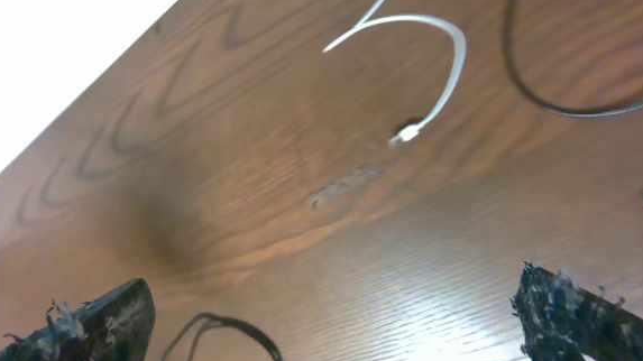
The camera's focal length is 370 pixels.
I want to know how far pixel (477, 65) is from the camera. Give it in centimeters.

32.2 cm

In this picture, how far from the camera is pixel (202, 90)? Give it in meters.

0.454 m

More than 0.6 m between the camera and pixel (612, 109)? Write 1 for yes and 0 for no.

0

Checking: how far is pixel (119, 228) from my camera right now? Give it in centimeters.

53.6 cm

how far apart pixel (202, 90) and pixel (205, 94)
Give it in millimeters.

8 mm

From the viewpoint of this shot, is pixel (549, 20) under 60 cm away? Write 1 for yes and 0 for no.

1

